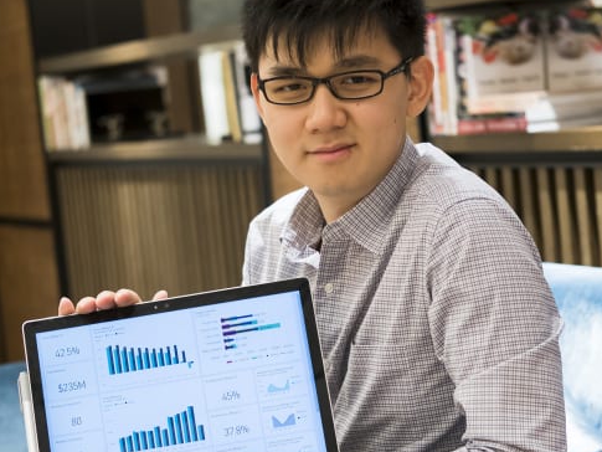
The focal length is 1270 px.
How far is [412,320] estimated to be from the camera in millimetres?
1458

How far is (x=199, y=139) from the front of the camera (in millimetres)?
4607

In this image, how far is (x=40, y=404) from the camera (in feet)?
5.01

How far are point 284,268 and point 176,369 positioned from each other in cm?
26

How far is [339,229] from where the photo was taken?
1554 millimetres

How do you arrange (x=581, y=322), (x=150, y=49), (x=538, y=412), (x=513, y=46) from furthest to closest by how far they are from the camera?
(x=150, y=49)
(x=513, y=46)
(x=581, y=322)
(x=538, y=412)

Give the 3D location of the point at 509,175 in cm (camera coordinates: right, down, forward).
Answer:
(48, -12, 292)

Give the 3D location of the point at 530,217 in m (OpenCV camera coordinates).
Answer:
(0.52, -0.02, 2.87)

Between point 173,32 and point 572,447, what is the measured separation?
11.7 feet

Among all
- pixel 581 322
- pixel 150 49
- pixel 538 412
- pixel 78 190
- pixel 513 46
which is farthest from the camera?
pixel 78 190

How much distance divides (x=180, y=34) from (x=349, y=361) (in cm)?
300

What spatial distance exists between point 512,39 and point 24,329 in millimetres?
1689

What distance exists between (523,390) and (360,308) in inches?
11.2

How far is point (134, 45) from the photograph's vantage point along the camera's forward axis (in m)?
4.67

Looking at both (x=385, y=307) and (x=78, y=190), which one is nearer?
(x=385, y=307)

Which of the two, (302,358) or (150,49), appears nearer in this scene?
(302,358)

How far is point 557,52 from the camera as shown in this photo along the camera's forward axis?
291cm

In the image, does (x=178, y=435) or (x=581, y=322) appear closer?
(x=178, y=435)

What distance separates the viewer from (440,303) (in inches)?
55.0

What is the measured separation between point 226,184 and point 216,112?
0.83ft

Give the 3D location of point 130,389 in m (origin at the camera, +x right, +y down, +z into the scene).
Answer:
(-0.20, 0.20, 1.53)

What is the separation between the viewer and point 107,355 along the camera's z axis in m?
1.54

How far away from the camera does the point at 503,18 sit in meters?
2.91
